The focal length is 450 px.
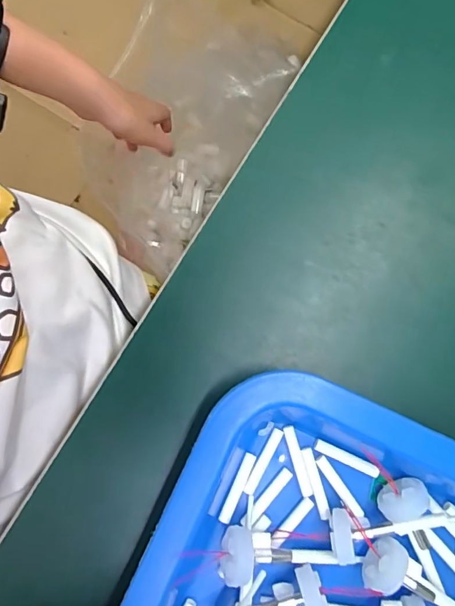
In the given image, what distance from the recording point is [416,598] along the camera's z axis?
190mm

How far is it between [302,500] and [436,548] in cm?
6.2

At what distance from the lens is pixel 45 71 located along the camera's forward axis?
0.378m

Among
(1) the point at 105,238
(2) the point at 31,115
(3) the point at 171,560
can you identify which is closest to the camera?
(3) the point at 171,560

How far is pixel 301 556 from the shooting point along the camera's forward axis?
0.631ft

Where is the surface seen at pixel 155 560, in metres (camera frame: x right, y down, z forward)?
(-0.027, 0.096, 0.173)

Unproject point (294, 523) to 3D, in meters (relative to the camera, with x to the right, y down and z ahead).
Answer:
(0.029, 0.095, 0.198)

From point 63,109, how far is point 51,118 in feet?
0.125

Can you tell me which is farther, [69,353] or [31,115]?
[31,115]

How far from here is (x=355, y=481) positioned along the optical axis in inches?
8.06

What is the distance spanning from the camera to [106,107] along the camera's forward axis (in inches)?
16.05

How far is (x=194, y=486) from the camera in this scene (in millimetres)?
178

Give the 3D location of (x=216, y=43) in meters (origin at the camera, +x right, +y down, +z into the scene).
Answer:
(-0.024, -0.601, 1.030)

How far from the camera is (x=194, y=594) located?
199mm

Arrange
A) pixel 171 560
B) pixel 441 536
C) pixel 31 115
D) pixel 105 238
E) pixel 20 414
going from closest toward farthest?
1. pixel 171 560
2. pixel 441 536
3. pixel 20 414
4. pixel 105 238
5. pixel 31 115

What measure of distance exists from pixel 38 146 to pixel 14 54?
0.761 metres

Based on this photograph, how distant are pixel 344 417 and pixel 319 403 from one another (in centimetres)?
1.2

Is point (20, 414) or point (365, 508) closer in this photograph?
point (365, 508)

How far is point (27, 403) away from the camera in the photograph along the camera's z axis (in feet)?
1.132

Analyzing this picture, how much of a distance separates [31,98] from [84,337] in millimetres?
875

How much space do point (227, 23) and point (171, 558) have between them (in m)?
1.163

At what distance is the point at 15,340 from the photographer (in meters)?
0.318

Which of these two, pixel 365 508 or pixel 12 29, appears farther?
pixel 12 29
